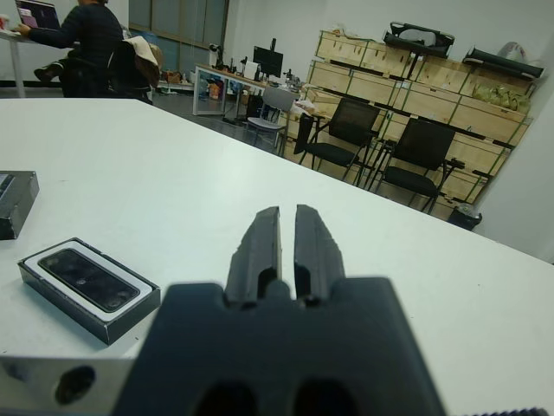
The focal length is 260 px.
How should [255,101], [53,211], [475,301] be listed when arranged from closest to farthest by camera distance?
[53,211], [475,301], [255,101]

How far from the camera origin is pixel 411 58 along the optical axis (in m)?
2.475

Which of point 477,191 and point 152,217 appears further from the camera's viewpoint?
point 477,191

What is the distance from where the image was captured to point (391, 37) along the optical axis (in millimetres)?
2435

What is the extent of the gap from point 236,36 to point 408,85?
9.047ft

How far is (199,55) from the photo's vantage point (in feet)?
13.622

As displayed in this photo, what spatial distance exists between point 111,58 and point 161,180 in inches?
83.24

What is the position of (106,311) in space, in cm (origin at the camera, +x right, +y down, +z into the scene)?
(-12.9, 6.4, 18.4)

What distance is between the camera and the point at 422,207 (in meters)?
2.394

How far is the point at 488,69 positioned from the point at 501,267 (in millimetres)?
2662

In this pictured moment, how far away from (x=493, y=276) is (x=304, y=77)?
3.716 m

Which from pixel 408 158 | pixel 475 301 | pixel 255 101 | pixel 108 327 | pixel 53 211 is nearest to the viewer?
pixel 108 327

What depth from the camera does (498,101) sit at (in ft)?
7.364

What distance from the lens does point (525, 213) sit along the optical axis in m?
1.920

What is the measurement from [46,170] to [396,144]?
254.6cm

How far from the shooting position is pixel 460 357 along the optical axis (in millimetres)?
258

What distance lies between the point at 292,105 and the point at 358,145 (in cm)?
83.0

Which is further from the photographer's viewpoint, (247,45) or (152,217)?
(247,45)

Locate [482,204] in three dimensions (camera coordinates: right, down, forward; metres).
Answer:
(1.842, -0.172, 2.394)

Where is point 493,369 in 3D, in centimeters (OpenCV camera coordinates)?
(21.1, 14.9, 25.5)

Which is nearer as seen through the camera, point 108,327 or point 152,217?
point 108,327

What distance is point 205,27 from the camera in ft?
13.186

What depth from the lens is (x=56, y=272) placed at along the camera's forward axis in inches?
7.93
